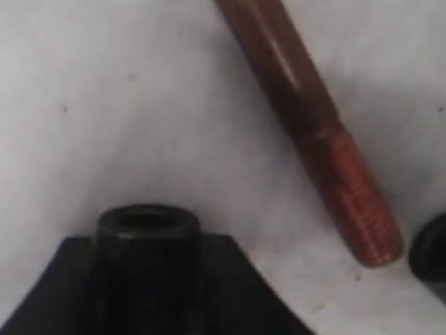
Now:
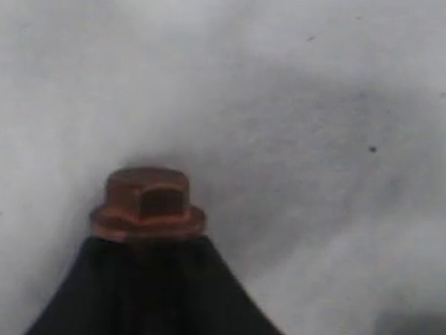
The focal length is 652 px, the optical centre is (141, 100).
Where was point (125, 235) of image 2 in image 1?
moved
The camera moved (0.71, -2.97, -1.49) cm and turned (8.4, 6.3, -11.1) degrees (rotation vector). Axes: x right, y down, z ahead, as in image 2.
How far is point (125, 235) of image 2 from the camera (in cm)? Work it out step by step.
Match in image 1: it moved, so can't triangulate
Depth by eye: about 10.9 cm
